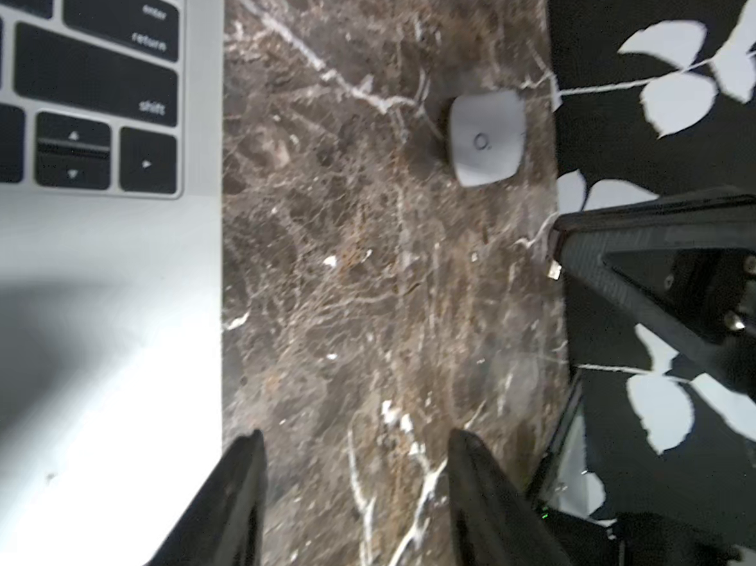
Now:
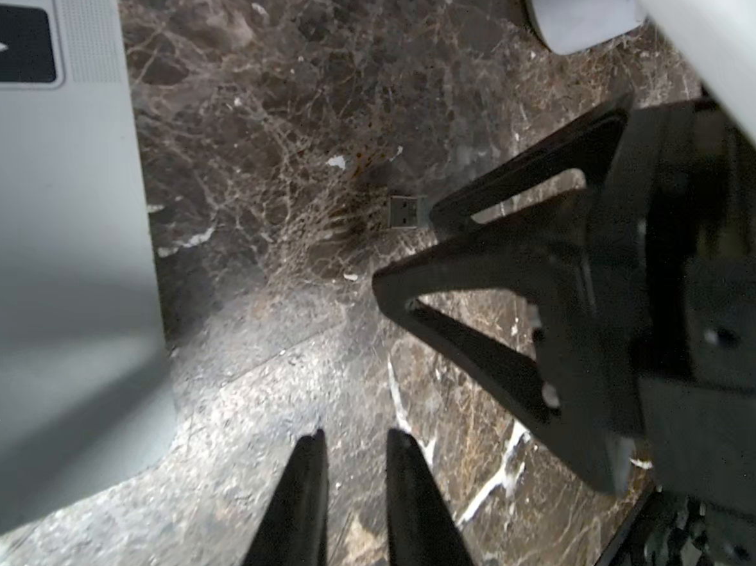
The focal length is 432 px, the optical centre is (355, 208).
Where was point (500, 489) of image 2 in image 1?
[412, 543]
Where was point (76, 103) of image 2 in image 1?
[186, 211]
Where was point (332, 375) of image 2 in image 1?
[312, 442]
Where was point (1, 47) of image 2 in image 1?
[146, 164]
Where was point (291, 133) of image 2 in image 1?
[305, 237]
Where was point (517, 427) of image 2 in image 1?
[426, 486]
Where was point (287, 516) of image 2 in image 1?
on the gripper
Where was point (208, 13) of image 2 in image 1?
[263, 140]
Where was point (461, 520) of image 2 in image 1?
out of view
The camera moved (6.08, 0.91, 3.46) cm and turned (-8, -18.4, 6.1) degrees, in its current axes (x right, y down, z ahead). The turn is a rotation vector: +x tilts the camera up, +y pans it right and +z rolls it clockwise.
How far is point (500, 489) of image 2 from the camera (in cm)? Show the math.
Same point in image 1: (412, 543)
Lens distortion: small, but non-square pixels can throw off triangulation
Estimated depth ≈ 21.4 cm
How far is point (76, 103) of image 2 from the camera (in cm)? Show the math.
Same point in image 1: (186, 211)
Lens distortion: small
Corrected for the turn = (186, 211) rotated by (8, 18.4, -6.1) degrees = (330, 162)
Disparity in x = 330 − 76 = 254 px
Pixels from centre = 330 − 355 = -25 px
Depth = (focal length × move right − pixels from centre × move ahead) / disparity = (432 × 6.08 − (-25) × 3.46) / 254 = (2626.56 − (-86.5)) / 254 = 2713.06 / 254 = 10.7 cm
